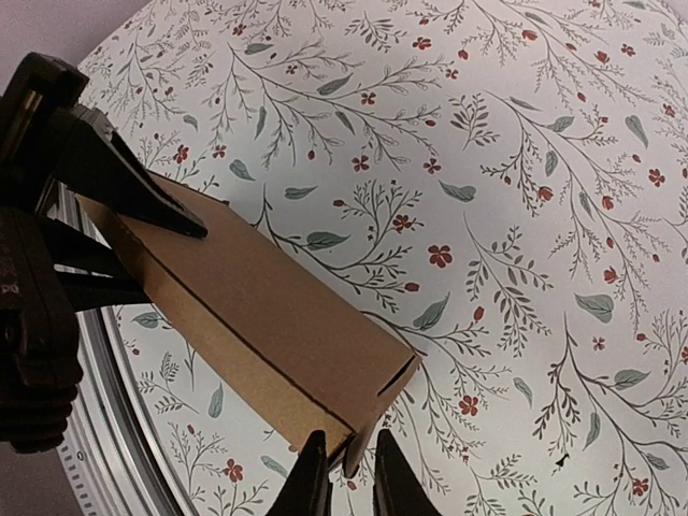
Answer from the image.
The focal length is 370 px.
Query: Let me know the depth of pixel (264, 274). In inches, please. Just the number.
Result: 6.6
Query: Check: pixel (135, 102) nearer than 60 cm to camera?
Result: Yes.
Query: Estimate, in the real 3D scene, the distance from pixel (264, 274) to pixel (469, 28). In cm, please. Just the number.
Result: 29.4
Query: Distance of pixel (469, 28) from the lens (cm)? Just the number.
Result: 28.5
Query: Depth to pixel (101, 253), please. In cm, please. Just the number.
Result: 15.0
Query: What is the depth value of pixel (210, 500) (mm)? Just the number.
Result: 243
